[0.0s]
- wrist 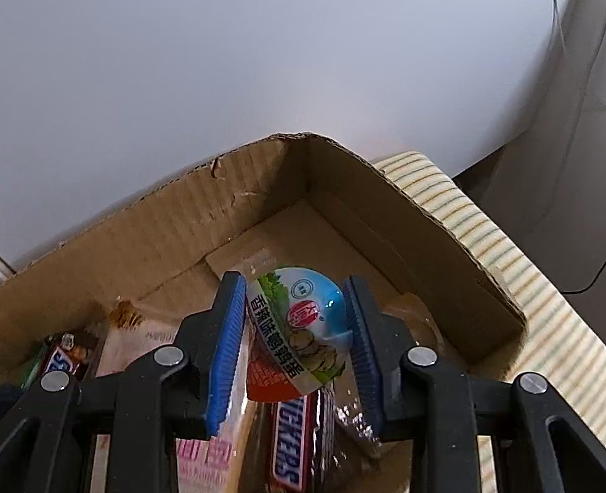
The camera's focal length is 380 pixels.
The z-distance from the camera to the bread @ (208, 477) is 0.132 metres.
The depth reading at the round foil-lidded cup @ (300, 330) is 0.108 metres.
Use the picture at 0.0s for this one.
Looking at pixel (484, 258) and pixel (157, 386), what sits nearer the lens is pixel (157, 386).
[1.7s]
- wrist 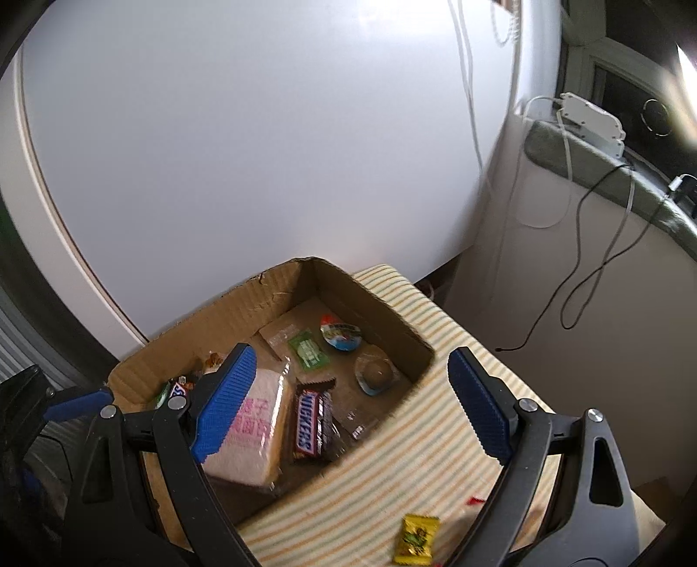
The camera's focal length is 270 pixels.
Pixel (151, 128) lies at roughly 0.126 metres from the camera.
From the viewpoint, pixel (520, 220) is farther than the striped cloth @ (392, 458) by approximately 0.264 metres.
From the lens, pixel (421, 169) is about 0.325 metres away.
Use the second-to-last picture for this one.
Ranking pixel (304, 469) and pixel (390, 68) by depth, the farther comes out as pixel (390, 68).
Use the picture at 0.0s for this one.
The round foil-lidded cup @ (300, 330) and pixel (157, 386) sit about 0.047 metres from each other.
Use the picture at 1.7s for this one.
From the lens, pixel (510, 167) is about 0.412 metres away.
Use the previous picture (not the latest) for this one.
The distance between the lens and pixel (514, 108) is 0.402 metres.
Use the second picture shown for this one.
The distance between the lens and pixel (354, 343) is 0.246 metres.
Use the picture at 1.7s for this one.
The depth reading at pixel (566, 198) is 0.337 metres.
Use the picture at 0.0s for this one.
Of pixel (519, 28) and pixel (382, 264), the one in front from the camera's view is pixel (382, 264).
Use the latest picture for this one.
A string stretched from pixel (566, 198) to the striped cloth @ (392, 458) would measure 0.468 metres.
